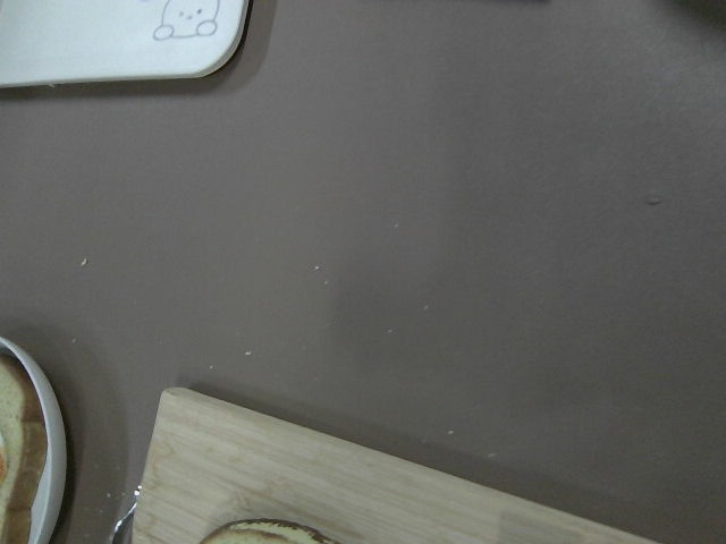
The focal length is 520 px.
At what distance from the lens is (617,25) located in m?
0.274

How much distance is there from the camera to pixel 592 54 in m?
0.276

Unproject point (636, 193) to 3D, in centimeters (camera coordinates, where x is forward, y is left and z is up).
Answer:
(25.7, -13.4, 3.8)

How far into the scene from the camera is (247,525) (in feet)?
0.903

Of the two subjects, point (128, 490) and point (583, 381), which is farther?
point (128, 490)

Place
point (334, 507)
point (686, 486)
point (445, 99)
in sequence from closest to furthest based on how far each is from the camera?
point (686, 486)
point (334, 507)
point (445, 99)

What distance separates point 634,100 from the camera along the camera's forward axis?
265mm

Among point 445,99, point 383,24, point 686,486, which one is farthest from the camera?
point 383,24

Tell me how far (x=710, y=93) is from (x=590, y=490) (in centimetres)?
19.8

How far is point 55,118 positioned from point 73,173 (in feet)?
0.195

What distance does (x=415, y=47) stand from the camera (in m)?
0.317

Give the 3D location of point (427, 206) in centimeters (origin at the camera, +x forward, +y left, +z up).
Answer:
(29.8, -3.6, 3.6)

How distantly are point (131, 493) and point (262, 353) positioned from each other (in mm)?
135

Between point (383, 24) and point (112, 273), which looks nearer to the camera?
point (383, 24)

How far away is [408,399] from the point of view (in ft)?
0.934

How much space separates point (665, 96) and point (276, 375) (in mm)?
259

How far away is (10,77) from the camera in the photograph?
0.462 m

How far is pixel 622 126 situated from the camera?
265mm

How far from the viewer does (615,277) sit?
255 millimetres

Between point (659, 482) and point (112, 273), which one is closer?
point (659, 482)

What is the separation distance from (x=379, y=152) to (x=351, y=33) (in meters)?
0.086

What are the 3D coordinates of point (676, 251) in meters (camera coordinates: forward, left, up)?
(0.247, -0.147, 0.009)

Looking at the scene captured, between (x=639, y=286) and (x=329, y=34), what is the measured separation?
0.242 metres
